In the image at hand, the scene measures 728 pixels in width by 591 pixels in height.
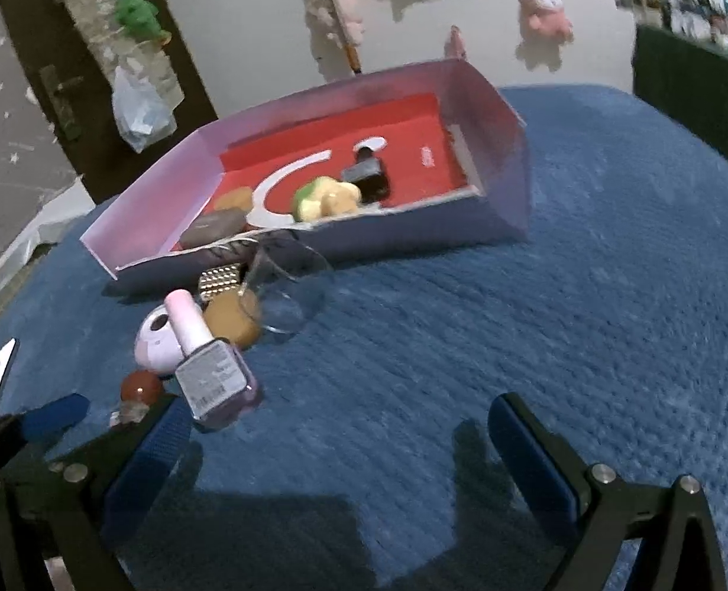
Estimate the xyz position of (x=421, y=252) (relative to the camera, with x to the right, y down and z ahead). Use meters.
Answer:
(0.033, -0.024, 0.204)

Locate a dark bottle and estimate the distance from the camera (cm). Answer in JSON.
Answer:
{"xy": [367, 174], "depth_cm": 24.4}

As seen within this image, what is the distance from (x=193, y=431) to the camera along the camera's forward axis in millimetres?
156

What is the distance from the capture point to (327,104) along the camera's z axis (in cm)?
34.7

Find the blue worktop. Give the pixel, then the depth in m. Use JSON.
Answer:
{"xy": [573, 296], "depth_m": 0.154}

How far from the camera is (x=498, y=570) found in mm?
87

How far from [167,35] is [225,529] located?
1.49 metres

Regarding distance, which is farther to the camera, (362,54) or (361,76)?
(362,54)

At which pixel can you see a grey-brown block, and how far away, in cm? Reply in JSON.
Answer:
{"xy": [213, 229], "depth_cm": 25.8}

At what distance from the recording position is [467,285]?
0.585 feet

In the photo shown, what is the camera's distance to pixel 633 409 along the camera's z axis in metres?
0.11

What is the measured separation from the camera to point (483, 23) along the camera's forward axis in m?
0.99

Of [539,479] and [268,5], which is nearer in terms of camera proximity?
[539,479]

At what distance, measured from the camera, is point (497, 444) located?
0.339ft

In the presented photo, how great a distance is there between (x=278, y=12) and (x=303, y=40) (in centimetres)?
16.1

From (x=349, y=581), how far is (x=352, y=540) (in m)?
0.02

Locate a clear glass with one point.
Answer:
[287, 285]

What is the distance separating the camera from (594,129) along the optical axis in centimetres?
27.1

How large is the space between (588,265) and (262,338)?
0.18 m

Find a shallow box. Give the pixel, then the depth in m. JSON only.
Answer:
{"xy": [508, 166], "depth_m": 0.157}

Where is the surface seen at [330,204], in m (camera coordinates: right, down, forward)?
(-0.020, -0.056, 0.217)

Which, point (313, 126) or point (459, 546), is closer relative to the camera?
point (459, 546)
